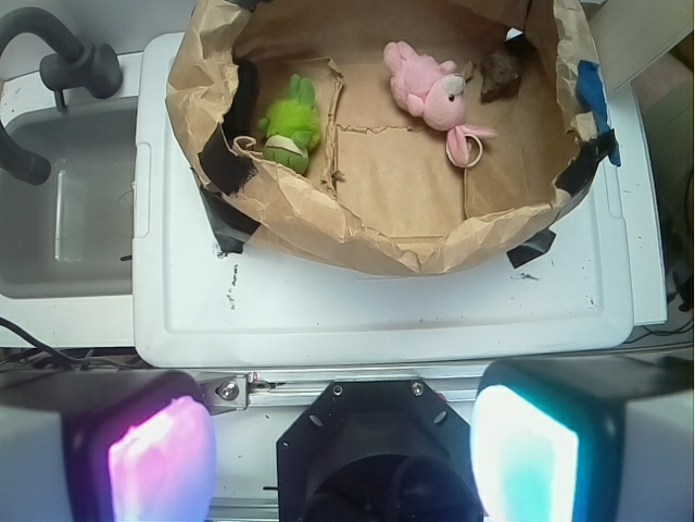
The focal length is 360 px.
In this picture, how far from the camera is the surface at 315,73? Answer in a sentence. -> Along the camera's viewing axis, the surface at 315,73 is 11.5 inches out.
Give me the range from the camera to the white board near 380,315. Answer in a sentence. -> Along the camera's viewing axis, the white board near 380,315 is 11.1 inches out.
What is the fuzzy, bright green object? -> A plush toy
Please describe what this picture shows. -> The picture shows an open brown paper bag holding a green plush toy, a pink plush toy and a small brown object, set on a white surface beside a grey sink, with the glowing fingers of a gripper in the foreground.
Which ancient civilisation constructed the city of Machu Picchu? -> The Inca
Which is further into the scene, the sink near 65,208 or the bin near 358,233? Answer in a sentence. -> Between the sink near 65,208 and the bin near 358,233, the object deeper in the scene is the sink.
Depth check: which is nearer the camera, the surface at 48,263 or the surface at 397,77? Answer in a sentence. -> Measured from the camera, the closer of the surface at 48,263 and the surface at 397,77 is the surface at 397,77.
